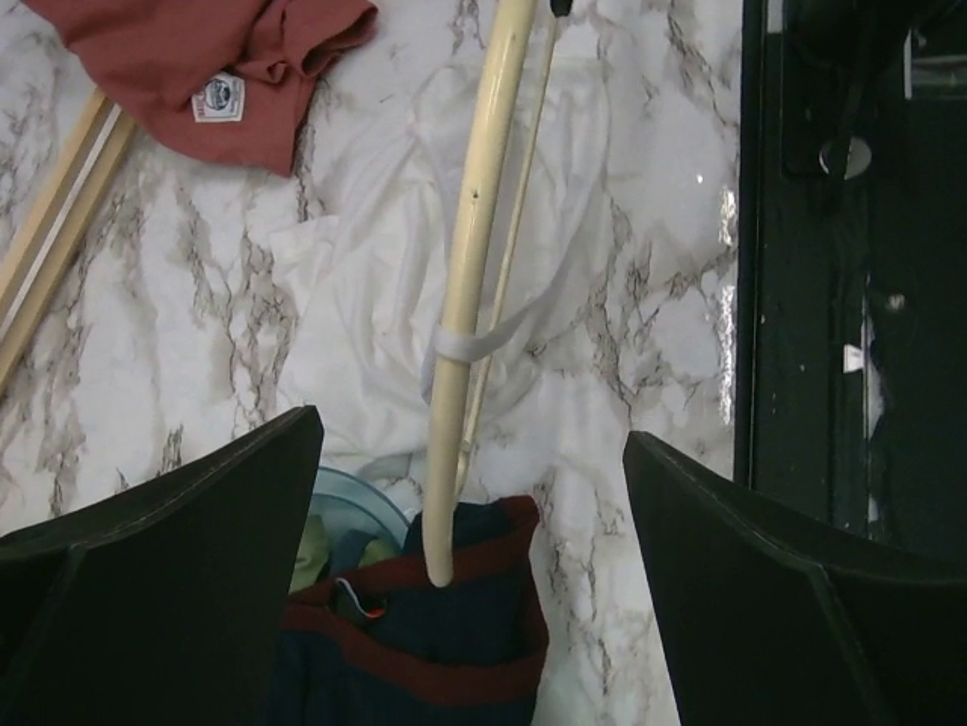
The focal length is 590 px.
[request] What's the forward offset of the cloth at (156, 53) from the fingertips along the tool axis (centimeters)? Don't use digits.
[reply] Thirty-eight centimetres.
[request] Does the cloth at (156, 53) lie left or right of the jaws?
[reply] Left.
